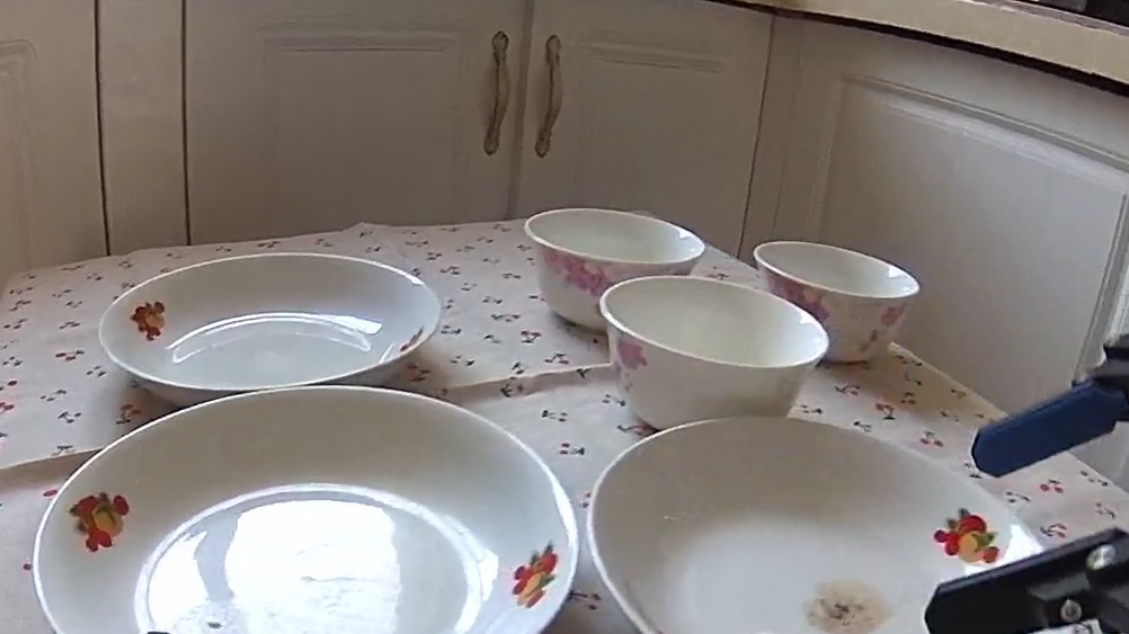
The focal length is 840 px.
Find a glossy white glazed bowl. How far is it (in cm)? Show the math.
Pixel: (281, 318)
Endpoints: (102, 344), (437, 300)
Span in the image = √((437 − 102)² + (344 − 300)²) = 338 px
True span ≈ 17.8 cm
Distance = focal length × true span ÷ span in the image = 840 × 17.8 ÷ 338 = 44.2 cm
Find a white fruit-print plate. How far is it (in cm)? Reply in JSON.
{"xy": [344, 552], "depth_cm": 30.3}
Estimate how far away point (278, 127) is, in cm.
81.0
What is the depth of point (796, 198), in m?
1.030
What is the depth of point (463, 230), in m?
0.666
